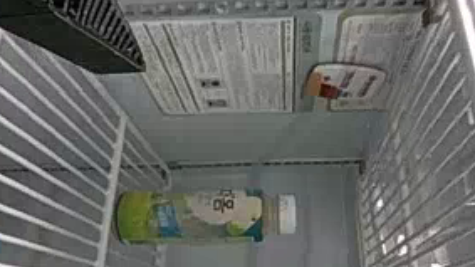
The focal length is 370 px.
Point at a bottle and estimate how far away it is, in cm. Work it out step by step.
Position in the image: (225, 215)
Opposite edges: (114, 218), (294, 215)
Apparent size = √((294 − 114)² + (218 − 215)²) = 180 px
Actual size ≈ 17.5 cm
Distance = focal length × actual size ÷ apparent size = 370 × 17.5 ÷ 180 = 36.0 cm
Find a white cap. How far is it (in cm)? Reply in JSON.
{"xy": [287, 198], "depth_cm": 36.8}
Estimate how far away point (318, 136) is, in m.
0.451
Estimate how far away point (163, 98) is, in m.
0.371
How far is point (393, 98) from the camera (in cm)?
35.8
